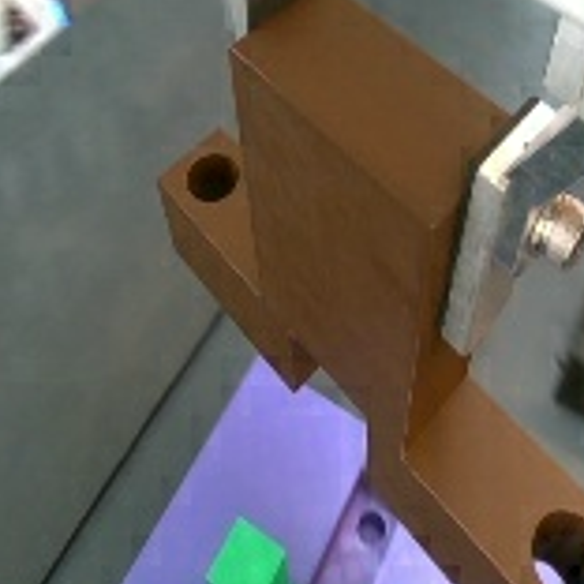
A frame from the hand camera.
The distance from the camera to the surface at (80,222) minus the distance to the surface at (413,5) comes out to -21 centimeters.
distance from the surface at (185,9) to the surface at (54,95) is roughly 14 centimeters
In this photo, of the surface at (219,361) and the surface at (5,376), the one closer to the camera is the surface at (5,376).
